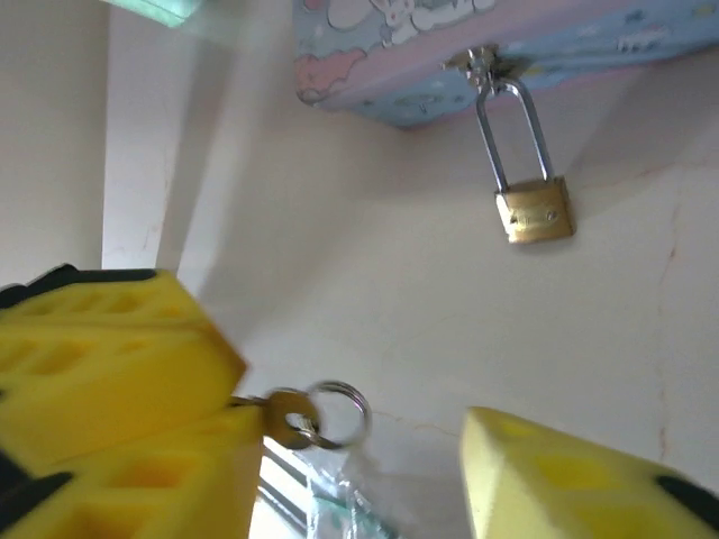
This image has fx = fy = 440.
How much distance separates the camera from the padlock seen at 536,210?
0.191 meters.
Measure how much further back the beige bench seen at 449,326 is relative to the spot at 597,399.
The gap is 0.050 meters.
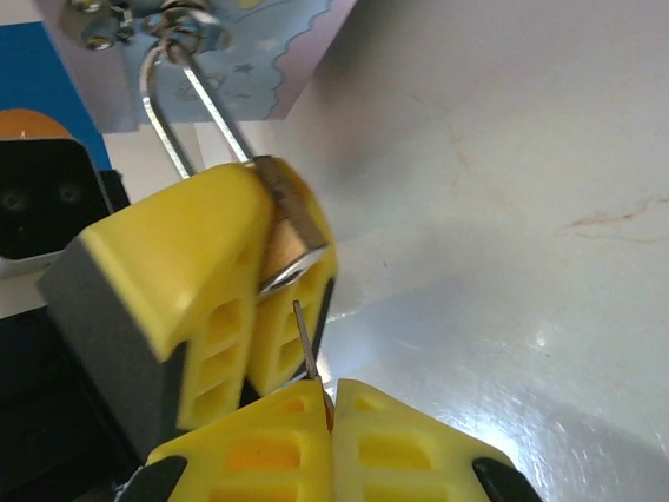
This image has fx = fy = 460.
How much distance separates the camera from the padlock seen at 299,236?
0.096 meters.
Measure how much further back the spot at 404,385 is relative to the spot at 323,244.
The gap is 0.108 meters.
